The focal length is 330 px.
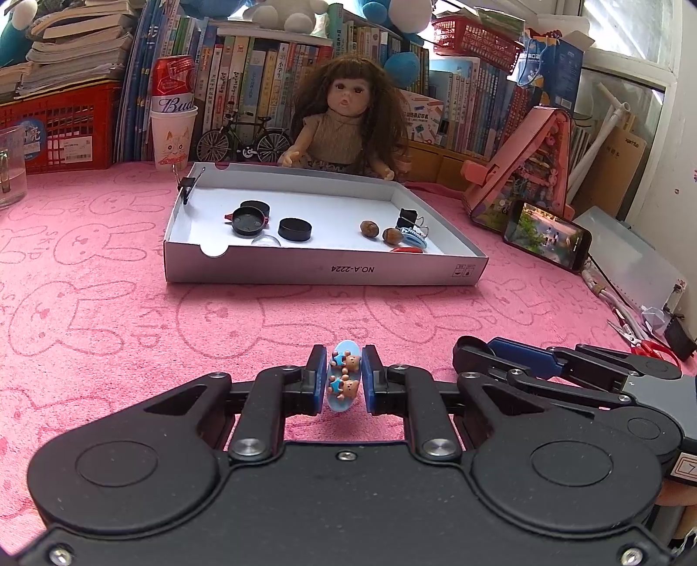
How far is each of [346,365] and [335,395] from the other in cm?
1.5

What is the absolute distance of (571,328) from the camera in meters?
0.304

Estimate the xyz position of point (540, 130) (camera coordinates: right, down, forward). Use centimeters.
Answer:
(31.0, -23.0, 41.6)

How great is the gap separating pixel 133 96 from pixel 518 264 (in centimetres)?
66.0

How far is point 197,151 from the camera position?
19.56 inches

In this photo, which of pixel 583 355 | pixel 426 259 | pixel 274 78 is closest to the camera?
pixel 583 355

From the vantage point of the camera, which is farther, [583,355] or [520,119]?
[520,119]

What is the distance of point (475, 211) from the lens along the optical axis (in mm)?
510

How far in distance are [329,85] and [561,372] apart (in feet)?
1.577

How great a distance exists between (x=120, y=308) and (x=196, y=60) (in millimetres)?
455

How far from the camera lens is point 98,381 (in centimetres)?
13.6

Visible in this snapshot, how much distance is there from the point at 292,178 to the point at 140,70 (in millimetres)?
333

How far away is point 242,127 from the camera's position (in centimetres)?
51.4

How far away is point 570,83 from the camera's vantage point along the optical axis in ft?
1.939

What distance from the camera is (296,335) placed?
0.211m

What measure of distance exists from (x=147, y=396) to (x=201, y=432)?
10.6 cm

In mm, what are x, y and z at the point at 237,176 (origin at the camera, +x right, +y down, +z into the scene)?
(-147, -132, 406)

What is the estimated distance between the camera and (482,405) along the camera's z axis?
76 millimetres

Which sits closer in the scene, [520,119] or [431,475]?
[431,475]

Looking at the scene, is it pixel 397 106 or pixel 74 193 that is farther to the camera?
pixel 397 106

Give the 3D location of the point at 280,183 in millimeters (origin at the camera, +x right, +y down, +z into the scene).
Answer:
(-91, -125, 429)

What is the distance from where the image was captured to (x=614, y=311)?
0.374 metres

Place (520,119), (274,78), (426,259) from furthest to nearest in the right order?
1. (520,119)
2. (274,78)
3. (426,259)
